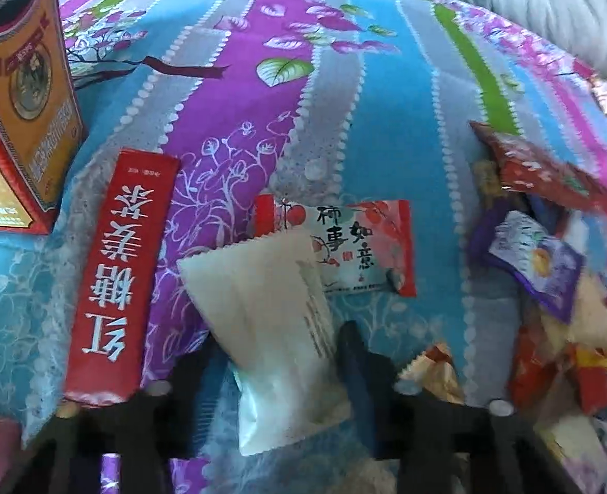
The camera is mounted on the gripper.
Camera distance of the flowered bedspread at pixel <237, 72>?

7.7 in.

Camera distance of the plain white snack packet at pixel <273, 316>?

4.1 in.

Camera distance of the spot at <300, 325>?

4.2 in.

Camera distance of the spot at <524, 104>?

10.8 in.

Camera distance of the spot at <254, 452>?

3.8 in.

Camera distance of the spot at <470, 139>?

8.4 in.

